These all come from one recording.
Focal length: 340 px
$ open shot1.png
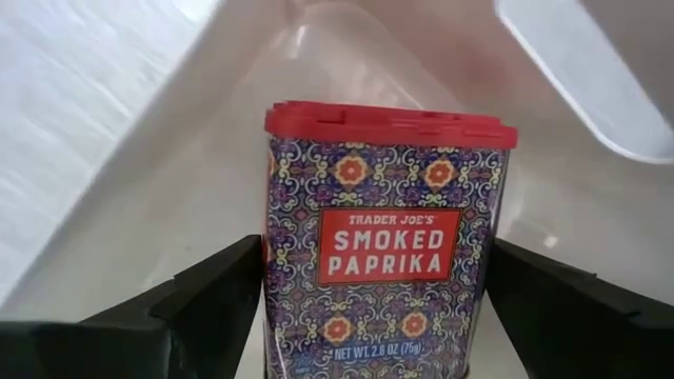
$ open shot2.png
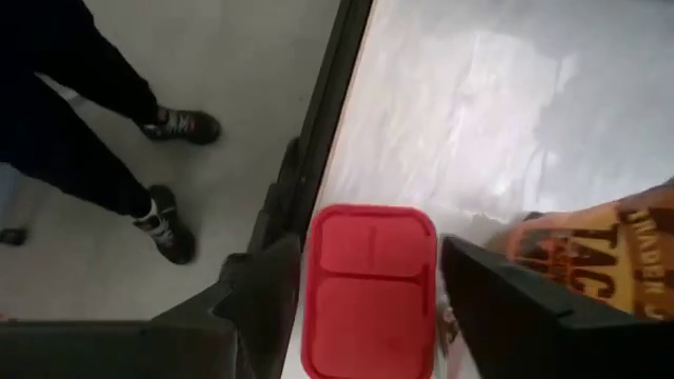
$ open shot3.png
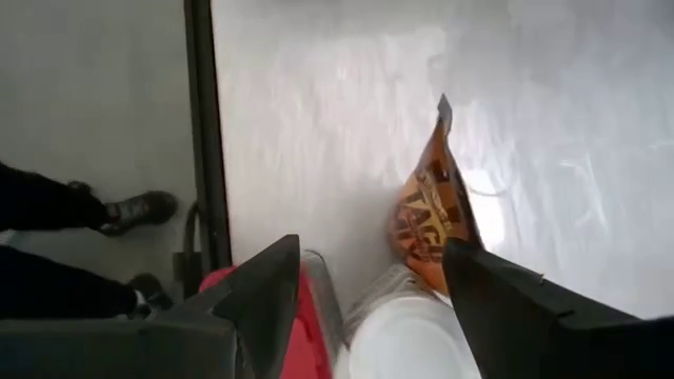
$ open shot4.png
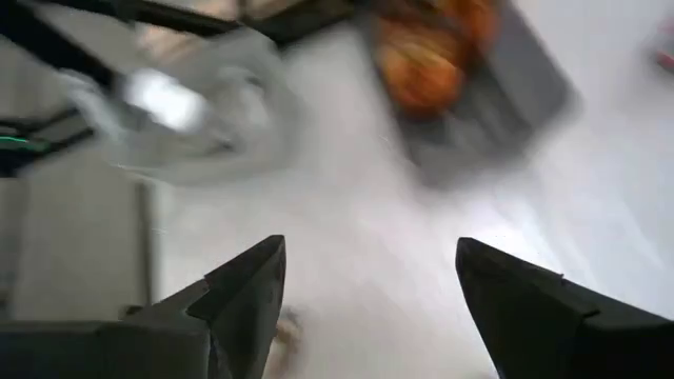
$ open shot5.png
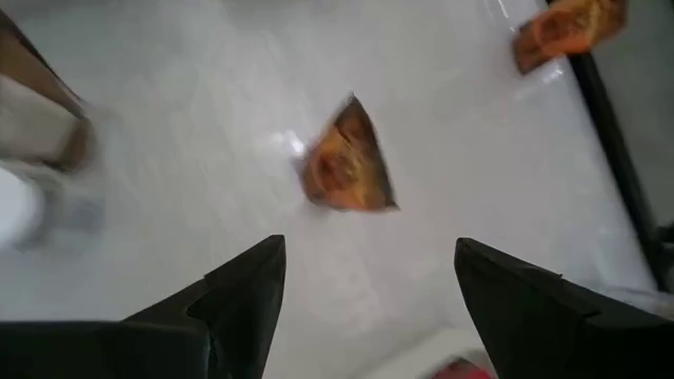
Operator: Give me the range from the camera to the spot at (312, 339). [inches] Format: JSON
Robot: {"answer_in": 12.3}
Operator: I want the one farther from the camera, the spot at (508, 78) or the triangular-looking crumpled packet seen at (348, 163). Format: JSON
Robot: {"answer": "spot at (508, 78)"}
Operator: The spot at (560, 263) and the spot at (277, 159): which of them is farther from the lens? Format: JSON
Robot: {"answer": "spot at (560, 263)"}
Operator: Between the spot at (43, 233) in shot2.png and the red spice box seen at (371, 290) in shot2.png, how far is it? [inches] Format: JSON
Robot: {"answer_in": 54.0}
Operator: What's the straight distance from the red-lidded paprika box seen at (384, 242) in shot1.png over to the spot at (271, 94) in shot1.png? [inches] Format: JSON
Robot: {"answer_in": 2.7}
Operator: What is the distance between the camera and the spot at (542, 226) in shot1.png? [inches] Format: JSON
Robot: {"answer_in": 6.0}
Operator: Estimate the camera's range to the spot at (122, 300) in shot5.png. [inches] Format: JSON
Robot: {"answer_in": 10.6}
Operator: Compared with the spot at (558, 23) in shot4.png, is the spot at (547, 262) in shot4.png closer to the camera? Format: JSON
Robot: {"answer": true}
